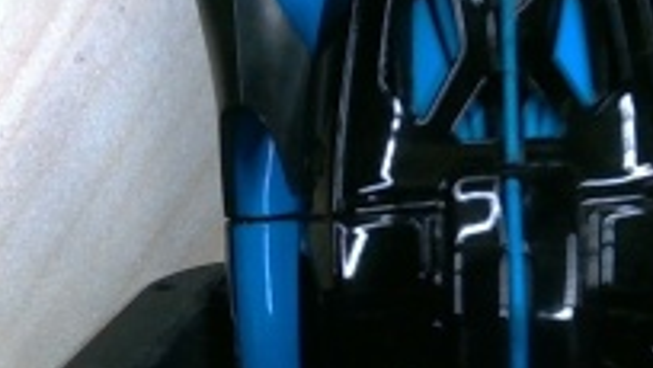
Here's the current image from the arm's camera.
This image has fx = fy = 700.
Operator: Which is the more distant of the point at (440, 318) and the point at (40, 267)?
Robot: the point at (40, 267)
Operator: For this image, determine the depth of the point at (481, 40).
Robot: 2.6 inches
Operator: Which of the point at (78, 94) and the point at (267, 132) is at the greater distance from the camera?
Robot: the point at (78, 94)
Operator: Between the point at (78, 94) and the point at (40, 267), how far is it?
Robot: 1.0 inches
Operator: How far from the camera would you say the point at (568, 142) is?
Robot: 2.5 inches
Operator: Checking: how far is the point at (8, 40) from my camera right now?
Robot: 4.3 inches
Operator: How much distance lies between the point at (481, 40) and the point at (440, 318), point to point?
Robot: 1.1 inches
